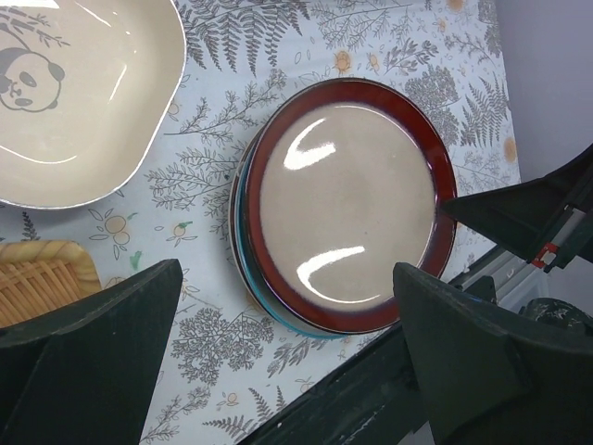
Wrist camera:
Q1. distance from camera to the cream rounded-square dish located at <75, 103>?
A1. 8.2 in

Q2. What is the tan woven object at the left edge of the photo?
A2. It looks like part of a wicker-style basket.

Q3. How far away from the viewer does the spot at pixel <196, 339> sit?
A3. 10.7 in

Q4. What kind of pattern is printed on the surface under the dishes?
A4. Ferns, leafy sprigs and small fruits

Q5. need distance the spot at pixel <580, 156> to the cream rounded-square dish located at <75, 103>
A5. 13.5 in

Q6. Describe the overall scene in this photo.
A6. A wrist or gripper camera looks down at a table covered with a pale cloth printed with plants. A small stack of plates with a dark red rim on top sits near the middle, with a cream dish at the upper left and part of a woven basket at the left edge. Dark gripper parts show along the bottom and right.

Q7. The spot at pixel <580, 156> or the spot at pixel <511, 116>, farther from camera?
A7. The spot at pixel <511, 116>

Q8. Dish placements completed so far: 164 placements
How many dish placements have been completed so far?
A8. 164 placements have been completed so far.

